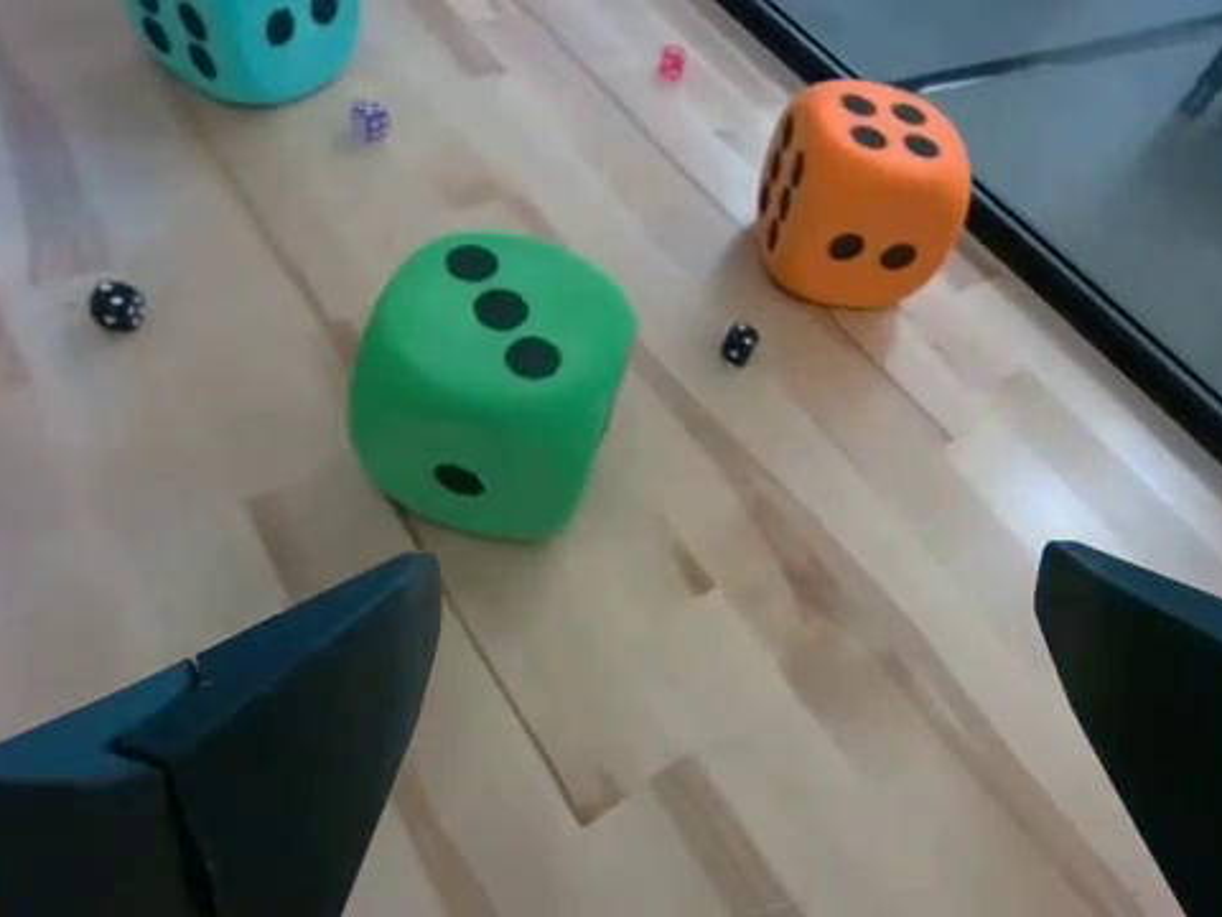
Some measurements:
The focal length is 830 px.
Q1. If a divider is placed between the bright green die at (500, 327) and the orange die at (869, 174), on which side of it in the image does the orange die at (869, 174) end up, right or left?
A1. right

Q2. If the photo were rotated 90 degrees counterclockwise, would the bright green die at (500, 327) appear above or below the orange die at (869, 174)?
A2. below

